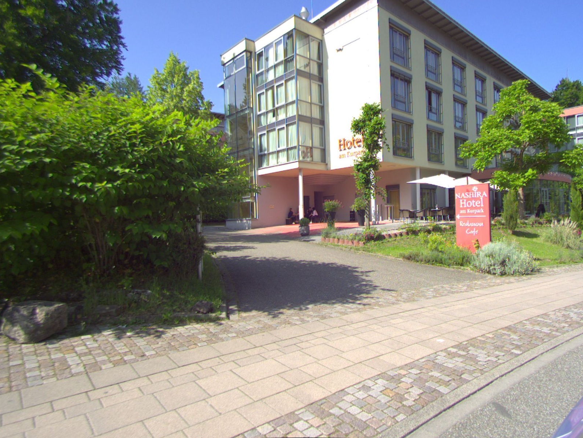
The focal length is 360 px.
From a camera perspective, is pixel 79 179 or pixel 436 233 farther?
pixel 436 233

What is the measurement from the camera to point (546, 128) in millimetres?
19173

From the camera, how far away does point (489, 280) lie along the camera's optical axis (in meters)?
8.63

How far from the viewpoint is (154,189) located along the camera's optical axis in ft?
17.6

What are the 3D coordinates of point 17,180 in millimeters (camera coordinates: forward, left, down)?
(5062, 3702, -501)

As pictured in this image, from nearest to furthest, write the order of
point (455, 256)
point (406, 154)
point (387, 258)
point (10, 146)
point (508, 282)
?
point (10, 146)
point (508, 282)
point (455, 256)
point (387, 258)
point (406, 154)

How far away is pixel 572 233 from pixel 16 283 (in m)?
20.5

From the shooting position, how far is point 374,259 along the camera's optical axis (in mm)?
11217

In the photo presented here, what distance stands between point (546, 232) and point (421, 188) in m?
9.94

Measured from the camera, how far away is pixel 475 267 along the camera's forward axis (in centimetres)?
1025

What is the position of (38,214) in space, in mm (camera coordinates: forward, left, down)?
(5242, 3544, -62)

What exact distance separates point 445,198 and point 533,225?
8.94 metres

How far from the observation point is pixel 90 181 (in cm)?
523

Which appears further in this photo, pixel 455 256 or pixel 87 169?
pixel 455 256

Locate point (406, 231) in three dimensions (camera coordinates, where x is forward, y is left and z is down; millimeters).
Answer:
(14451, -4646, 498)

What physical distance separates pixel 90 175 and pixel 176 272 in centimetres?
215

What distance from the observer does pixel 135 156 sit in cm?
516

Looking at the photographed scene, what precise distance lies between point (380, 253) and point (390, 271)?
2.94 meters

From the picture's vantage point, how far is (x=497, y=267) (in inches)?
415

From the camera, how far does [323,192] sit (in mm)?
31229

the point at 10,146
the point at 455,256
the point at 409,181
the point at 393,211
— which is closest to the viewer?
the point at 10,146

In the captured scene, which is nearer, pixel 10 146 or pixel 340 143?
pixel 10 146

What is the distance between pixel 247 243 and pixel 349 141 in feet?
38.9
